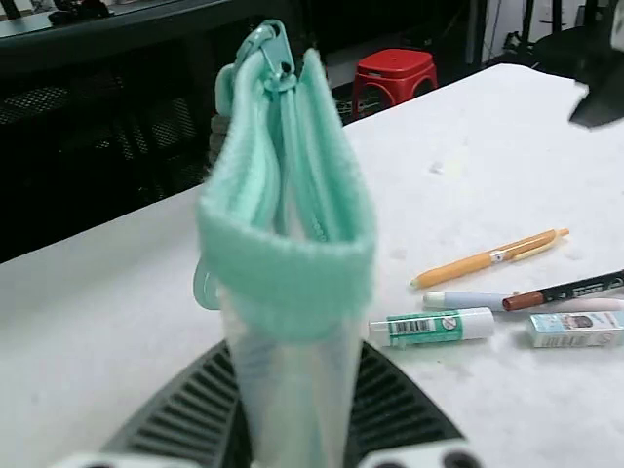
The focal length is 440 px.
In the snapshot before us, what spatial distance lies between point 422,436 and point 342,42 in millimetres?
2415

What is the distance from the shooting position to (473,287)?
332 mm

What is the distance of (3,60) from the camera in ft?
1.227

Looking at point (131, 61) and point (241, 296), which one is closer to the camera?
point (241, 296)

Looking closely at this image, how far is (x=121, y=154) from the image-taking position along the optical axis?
534 mm

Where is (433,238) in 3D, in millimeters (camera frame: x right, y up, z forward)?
(104, 0, 380)

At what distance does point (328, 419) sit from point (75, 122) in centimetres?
48.9

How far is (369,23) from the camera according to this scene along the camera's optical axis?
2271 mm

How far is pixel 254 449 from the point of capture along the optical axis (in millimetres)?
101

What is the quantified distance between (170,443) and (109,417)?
23.5 cm

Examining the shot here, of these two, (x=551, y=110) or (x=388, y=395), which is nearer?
(x=388, y=395)

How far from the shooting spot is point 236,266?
0.089 meters

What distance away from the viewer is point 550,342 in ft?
0.919

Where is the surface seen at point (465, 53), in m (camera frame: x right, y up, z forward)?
(0.742, 0.904, 2.156)

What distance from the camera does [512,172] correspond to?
0.444 metres

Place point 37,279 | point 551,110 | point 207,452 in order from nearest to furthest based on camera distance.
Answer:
point 207,452, point 37,279, point 551,110

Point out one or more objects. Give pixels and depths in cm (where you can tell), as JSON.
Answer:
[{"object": "red stool", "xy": [396, 70], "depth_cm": 179.4}, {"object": "pouch", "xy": [287, 244]}]

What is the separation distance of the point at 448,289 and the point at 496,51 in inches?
89.29
